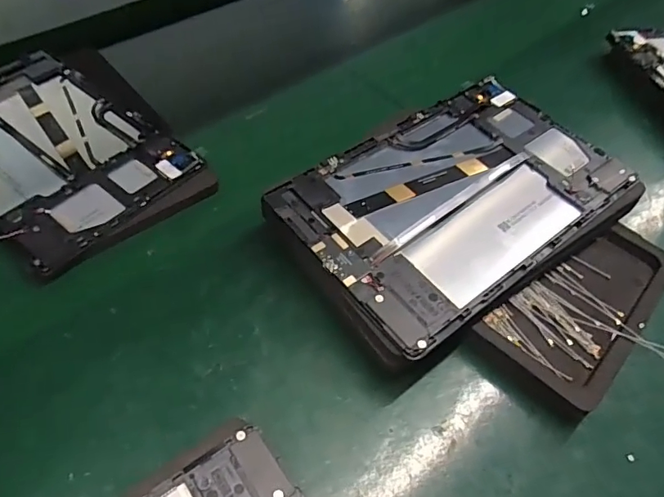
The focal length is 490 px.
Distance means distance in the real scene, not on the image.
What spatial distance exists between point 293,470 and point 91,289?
0.187 metres

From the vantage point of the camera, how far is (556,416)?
0.983ft

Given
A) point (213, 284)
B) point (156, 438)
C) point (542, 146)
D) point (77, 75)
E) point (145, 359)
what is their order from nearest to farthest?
point (156, 438) → point (145, 359) → point (213, 284) → point (542, 146) → point (77, 75)

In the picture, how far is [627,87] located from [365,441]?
44.5 cm

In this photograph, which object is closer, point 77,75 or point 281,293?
point 281,293

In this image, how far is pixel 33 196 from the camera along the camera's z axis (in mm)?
377

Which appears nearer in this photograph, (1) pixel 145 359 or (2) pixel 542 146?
(1) pixel 145 359

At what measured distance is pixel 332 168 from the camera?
356mm

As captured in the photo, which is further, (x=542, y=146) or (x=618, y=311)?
(x=542, y=146)

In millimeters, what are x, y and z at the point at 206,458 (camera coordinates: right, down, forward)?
(-65, 109, 254)

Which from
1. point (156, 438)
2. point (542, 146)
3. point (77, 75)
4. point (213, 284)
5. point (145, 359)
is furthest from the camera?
point (77, 75)

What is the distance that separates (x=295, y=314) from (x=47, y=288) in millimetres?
174

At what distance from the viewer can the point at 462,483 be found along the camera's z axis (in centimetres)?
27.6

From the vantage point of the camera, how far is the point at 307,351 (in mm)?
319

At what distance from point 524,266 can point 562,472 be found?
122 millimetres

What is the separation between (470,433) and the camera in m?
0.295

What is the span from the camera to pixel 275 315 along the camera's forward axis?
1.095 ft

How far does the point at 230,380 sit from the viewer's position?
30.7 centimetres

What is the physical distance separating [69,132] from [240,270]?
0.206m

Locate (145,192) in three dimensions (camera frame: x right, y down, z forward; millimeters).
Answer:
(-146, -44, 386)

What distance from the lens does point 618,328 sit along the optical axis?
32.2cm

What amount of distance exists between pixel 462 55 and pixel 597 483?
1.435 feet

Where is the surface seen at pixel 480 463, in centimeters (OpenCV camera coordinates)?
(8.5, 12.4, 28.4)
